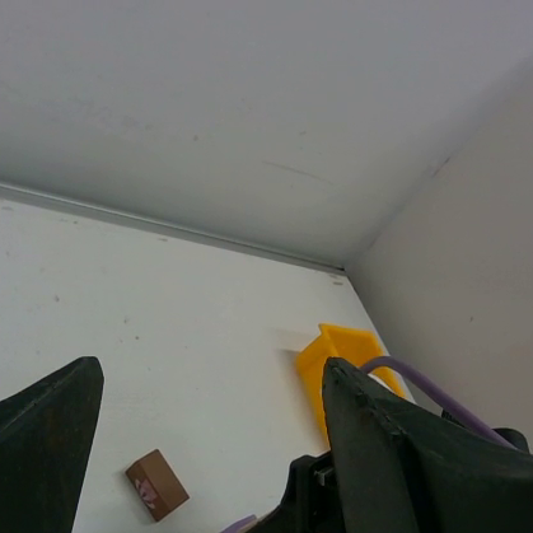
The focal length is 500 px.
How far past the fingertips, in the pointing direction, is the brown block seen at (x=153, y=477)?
9.2 centimeters
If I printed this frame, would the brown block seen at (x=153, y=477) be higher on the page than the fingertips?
no
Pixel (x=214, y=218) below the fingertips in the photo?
no
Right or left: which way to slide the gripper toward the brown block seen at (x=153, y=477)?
left
